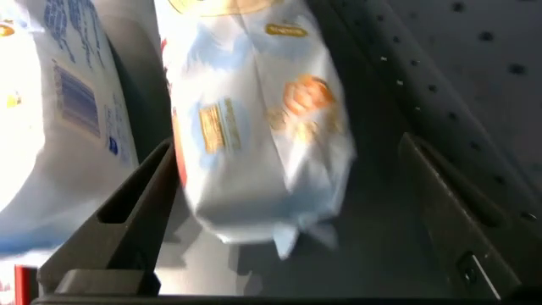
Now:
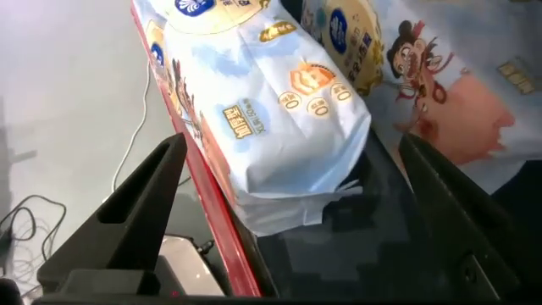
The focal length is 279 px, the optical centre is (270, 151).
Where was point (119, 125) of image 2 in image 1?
hidden
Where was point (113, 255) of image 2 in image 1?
on the gripper
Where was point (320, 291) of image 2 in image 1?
out of view
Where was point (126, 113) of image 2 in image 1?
hidden
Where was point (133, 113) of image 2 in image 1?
hidden
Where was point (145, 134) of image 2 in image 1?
hidden
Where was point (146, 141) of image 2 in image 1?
hidden
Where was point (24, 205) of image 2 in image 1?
out of view
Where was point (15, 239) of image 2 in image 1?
out of view
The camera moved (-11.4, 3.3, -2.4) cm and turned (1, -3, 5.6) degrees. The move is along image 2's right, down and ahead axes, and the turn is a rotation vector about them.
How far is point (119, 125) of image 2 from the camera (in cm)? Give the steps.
In image 1: hidden, so can't triangulate
Depth: about 126.5 cm
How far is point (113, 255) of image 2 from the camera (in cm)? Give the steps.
In image 1: it moves with the camera, so can't triangulate
Depth: about 7.0 cm
